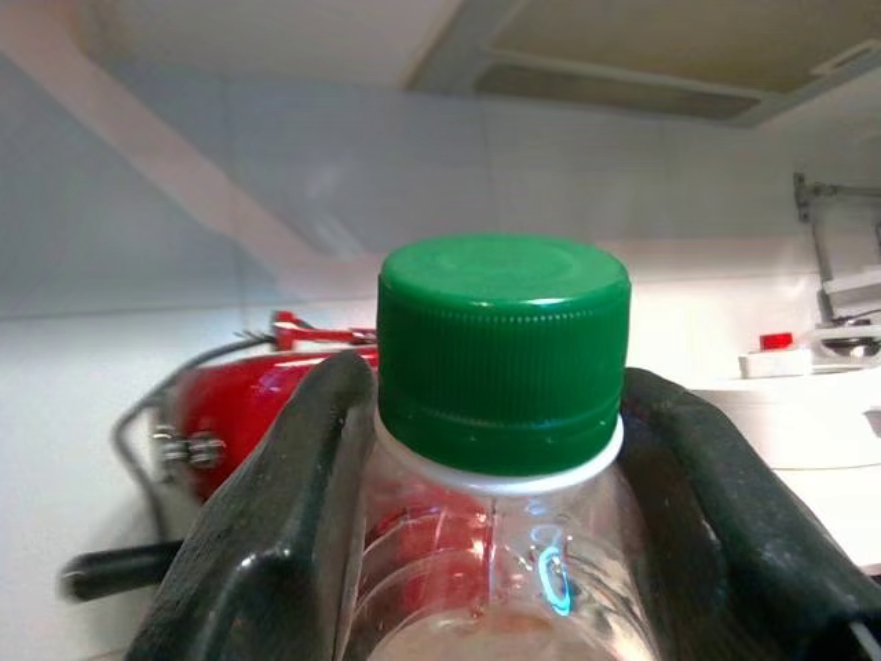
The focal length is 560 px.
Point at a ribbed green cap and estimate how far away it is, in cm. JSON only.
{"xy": [503, 351], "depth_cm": 5.9}
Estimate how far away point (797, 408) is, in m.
0.456
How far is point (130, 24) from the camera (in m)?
0.463
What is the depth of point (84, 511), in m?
0.430
